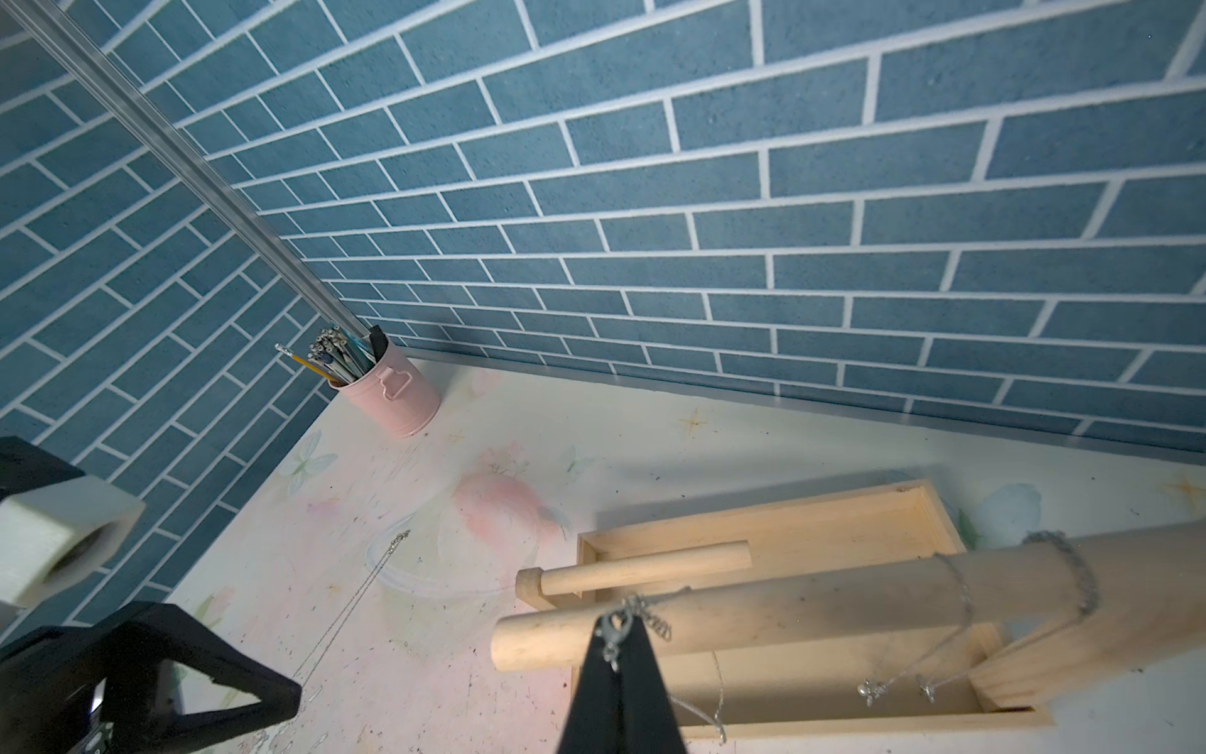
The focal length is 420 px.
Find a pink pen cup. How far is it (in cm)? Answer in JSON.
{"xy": [391, 394], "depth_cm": 58.1}
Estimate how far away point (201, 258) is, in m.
0.63
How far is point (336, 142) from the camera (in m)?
0.47
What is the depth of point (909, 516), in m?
0.34
